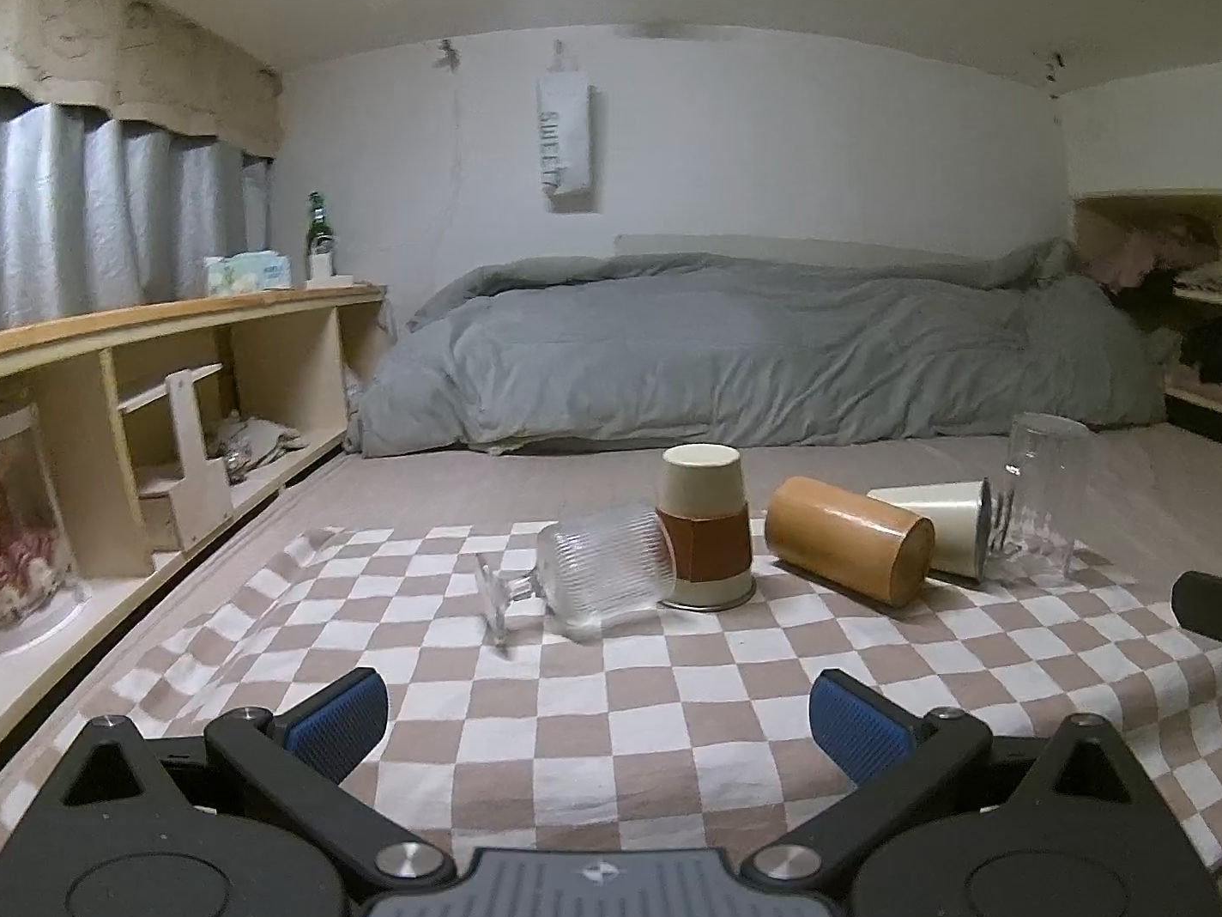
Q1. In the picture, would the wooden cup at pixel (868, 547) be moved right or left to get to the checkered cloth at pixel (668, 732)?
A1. left

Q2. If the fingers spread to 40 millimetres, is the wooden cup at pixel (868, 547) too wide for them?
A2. yes

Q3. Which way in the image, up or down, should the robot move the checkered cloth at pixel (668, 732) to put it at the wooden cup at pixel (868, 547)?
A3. up

